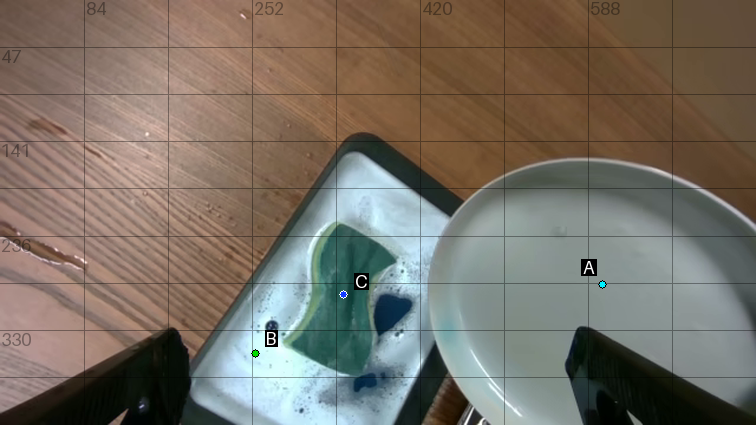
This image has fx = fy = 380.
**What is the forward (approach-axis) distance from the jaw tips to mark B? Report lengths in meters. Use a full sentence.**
Looking down the gripper's axis, the fingertips are behind mark B by 0.162 m.

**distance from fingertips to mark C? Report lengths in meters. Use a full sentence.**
Distance from the claw tips to mark C is estimated at 0.232 m.

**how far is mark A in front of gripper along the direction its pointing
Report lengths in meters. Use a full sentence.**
The gripper's remaining advance to be level with mark A is 0.102 m.

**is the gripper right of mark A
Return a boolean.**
false

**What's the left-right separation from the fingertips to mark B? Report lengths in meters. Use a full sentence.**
Measured sideways from the fingers, the position of mark B is 0.102 m to the left.

